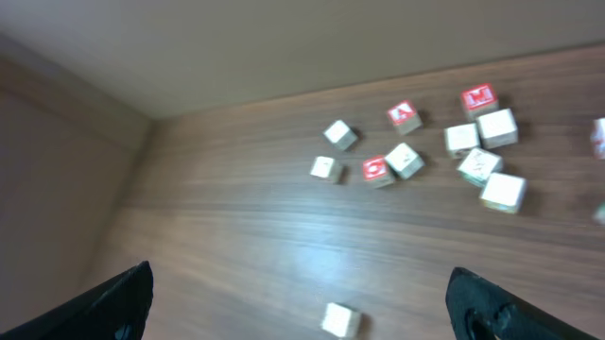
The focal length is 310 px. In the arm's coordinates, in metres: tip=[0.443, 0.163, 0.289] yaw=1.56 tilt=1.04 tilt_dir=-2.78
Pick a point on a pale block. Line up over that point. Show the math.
Pale block: at (404, 160)
Going straight down, the gripper lands at: (454, 321)
Error right in the picture: about -0.016 m
Error up in the picture: about 0.185 m
Picture right, in the arm's axes = (cos(yaw), sin(yaw)) = (cos(1.56), sin(1.56)) = (0.011, 1.000)
Picture up, in the arm's axes = (-sin(yaw), cos(yaw)) = (-1.000, 0.011)
Move = error right * picture right + error up * picture up = -0.016 * (0.011, 1.000) + 0.185 * (-1.000, 0.011) = (-0.185, -0.014) m
New position = tip + move = (0.443, 0.163) + (-0.185, -0.014) = (0.258, 0.149) m
Distance to move = sqrt((-0.185)^2 + (-0.014)^2) = 0.186 m
Lined up to begin with (within 0.02 m)? 0.186 >= 0.02, so no
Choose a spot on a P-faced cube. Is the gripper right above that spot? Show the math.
P-faced cube: at (379, 178)
Going straight down, the gripper lands at: (454, 321)
Error right in the picture: about -0.052 m
Error up in the picture: about 0.171 m
Picture right, in the arm's axes = (cos(yaw), sin(yaw)) = (cos(1.56), sin(1.56)) = (0.011, 1.000)
Picture up, in the arm's axes = (-sin(yaw), cos(yaw)) = (-1.000, 0.011)
Move = error right * picture right + error up * picture up = -0.052 * (0.011, 1.000) + 0.171 * (-1.000, 0.011) = (-0.172, -0.050) m
New position = tip + move = (0.443, 0.163) + (-0.172, -0.050) = (0.271, 0.113) m
Distance to move = sqrt((-0.172)^2 + (-0.050)^2) = 0.179 m
Lined up (within 0.02 m)? 0.179 >= 0.02, so no
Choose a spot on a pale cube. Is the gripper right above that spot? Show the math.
Pale cube: at (496, 123)
Going straight down, the gripper lands at: (454, 321)
Error right in the picture: about 0.092 m
Error up in the picture: about 0.196 m
Picture right, in the arm's axes = (cos(yaw), sin(yaw)) = (cos(1.56), sin(1.56)) = (0.011, 1.000)
Picture up, in the arm's axes = (-sin(yaw), cos(yaw)) = (-1.000, 0.011)
Move = error right * picture right + error up * picture up = 0.092 * (0.011, 1.000) + 0.196 * (-1.000, 0.011) = (-0.195, 0.094) m
New position = tip + move = (0.443, 0.163) + (-0.195, 0.094) = (0.248, 0.257) m
Distance to move = sqrt((-0.195)^2 + 0.094^2) = 0.216 m
Lined up (within 0.02 m)? 0.216 >= 0.02, so no
